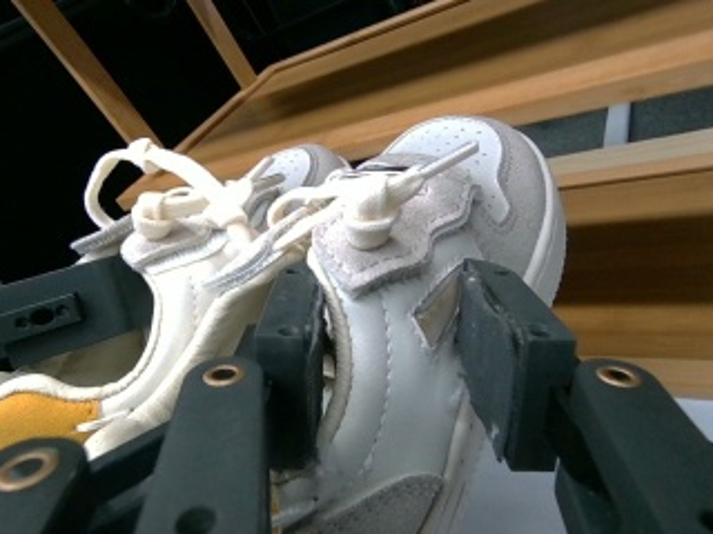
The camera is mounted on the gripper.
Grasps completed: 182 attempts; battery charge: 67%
**what depth is point (584, 488) at
I need it in millimetres. Use a full sentence.**
Point (584, 488) is at a depth of 66mm.

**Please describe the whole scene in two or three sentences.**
Two light-coloured sneakers with tied cream laces are seen up close, and the dark jaws of a gripper are on either side of one of them. A patch of yellow-orange is visible at the lower left. Behind the shoes are wooden boards resembling a slatted rack, with a dark area at the upper left.

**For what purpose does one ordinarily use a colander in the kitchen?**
A colander is ordinarily used to drain liquid from foods such as cooked pasta or washed vegetables.

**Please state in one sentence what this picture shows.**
The picture shows a pair of pale sneakers with cream laces, one of which is positioned between the dark jaws of a gripper, with wooden slats behind them.

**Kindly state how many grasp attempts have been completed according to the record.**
According to the record, 182 grasp attempts have been completed.

**Could you check which is nearer to the camera, the tongue @ (370, 228) or point (551, 421)? Use a full sentence.**
Of the tongue @ (370, 228) and point (551, 421), nearest the camera position is point (551, 421).

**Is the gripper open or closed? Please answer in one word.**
Open

